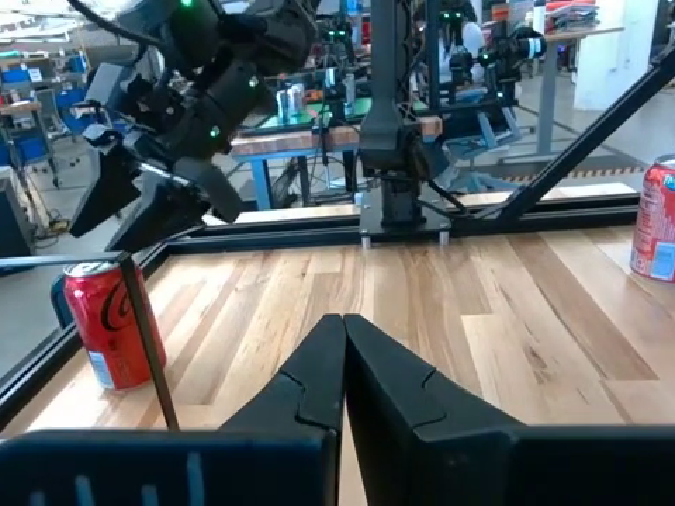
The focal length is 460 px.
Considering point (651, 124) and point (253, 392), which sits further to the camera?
point (651, 124)

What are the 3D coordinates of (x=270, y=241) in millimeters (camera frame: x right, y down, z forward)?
(-104, -18, 693)

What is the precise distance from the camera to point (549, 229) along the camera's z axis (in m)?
0.648

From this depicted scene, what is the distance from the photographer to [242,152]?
171.6cm

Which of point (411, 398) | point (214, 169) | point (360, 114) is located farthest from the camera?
point (360, 114)

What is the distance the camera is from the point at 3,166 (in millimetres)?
3998

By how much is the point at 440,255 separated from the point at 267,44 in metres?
0.347

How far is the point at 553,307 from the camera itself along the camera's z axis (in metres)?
0.474

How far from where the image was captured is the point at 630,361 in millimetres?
389

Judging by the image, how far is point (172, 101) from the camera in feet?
1.127

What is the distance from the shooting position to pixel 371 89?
1.970 feet

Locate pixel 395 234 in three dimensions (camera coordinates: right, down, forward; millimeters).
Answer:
(80, -26, 647)

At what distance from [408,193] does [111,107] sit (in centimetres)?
41.9

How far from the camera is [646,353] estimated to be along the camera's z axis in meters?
0.397

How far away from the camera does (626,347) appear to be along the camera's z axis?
40.5 centimetres

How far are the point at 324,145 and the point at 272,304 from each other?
48.25 inches

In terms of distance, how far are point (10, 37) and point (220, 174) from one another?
16.919 ft

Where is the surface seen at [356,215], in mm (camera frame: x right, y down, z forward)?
(29, -60, 741)

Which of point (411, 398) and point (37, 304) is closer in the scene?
point (411, 398)

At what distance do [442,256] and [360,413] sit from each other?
1.770ft

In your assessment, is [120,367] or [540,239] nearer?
[120,367]

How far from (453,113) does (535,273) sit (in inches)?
67.87

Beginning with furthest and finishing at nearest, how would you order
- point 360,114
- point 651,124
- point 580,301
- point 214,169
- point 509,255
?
point 651,124 → point 360,114 → point 509,255 → point 580,301 → point 214,169
